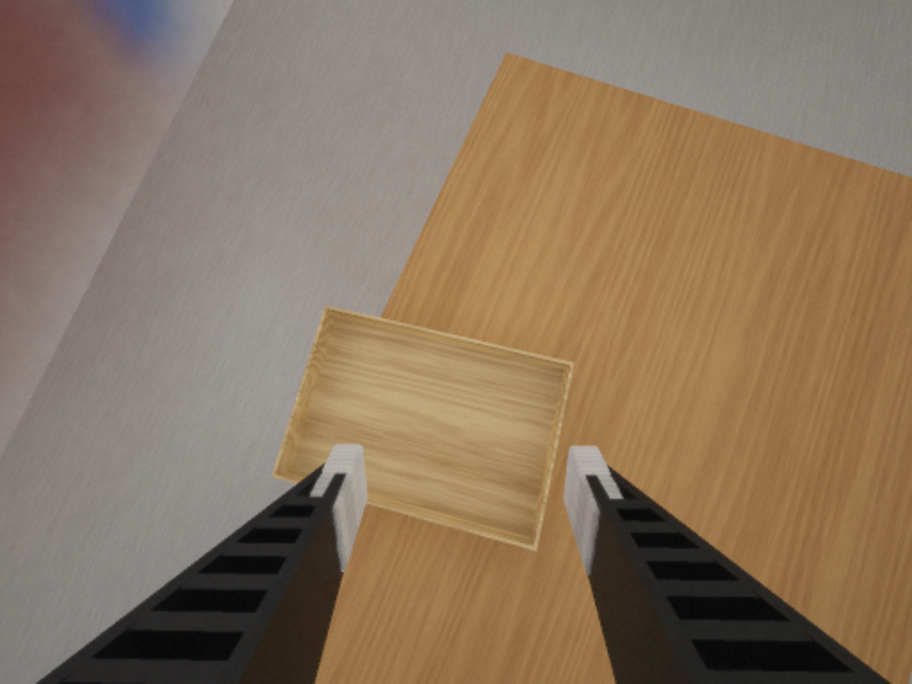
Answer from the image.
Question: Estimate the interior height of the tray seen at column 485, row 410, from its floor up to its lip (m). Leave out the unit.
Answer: 0.018

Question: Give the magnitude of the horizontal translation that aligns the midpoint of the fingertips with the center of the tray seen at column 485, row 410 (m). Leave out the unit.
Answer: 0.031

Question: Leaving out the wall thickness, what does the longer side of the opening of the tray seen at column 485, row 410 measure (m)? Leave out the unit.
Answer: 0.138

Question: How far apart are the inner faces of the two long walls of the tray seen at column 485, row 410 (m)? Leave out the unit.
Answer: 0.093

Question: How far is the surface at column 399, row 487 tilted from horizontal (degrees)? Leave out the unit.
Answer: 0

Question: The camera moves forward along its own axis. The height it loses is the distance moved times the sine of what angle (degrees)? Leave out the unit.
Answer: 78

